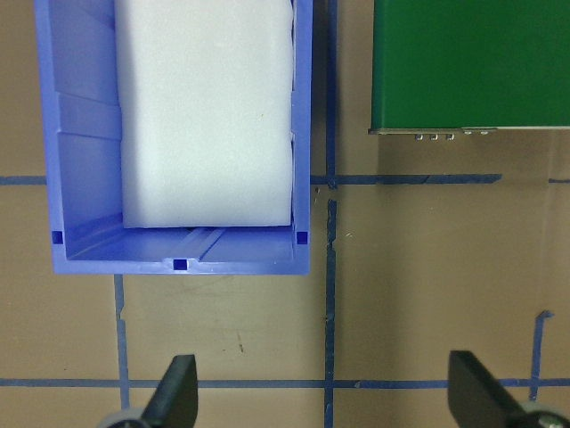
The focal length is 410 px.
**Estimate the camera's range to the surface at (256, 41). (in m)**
It's about 0.398 m away.

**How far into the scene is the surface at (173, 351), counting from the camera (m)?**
0.478 m or so.

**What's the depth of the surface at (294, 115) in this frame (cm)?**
Approximately 30.6 cm.

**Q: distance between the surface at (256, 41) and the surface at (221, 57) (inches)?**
Approximately 1.5 in.

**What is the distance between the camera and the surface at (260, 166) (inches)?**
16.3 in.

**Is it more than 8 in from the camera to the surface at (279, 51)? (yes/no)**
Yes

